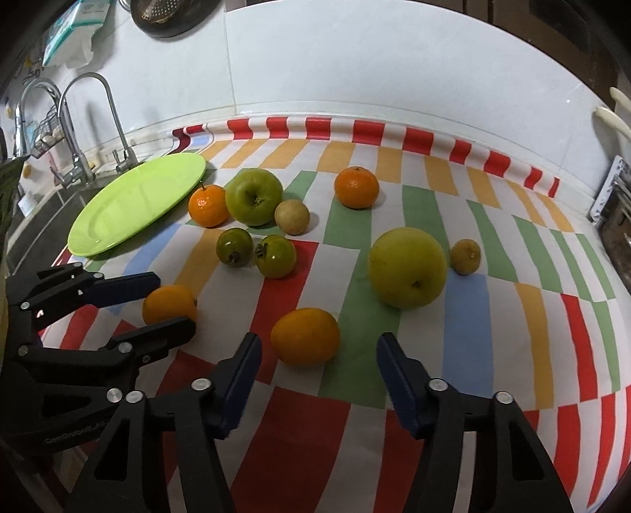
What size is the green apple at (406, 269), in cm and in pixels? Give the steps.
Physical size ~ 4.7 cm
Opposite edges: (399, 227), (414, 307)
Size in pixels = sqrt((414 - 399)**2 + (307 - 227)**2) = 81 px
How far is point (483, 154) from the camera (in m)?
0.270
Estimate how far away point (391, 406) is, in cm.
11.1
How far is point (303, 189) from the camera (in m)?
0.239
